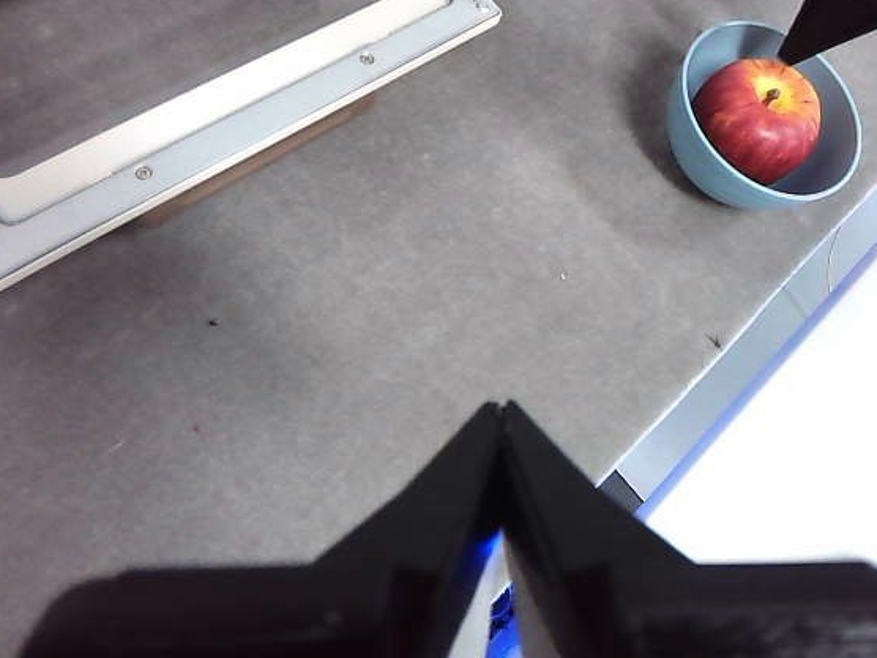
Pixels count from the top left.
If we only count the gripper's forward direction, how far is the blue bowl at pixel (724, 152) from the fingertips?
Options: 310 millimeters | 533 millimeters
310 millimeters
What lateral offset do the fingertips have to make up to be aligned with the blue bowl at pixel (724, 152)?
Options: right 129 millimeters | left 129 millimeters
right 129 millimeters
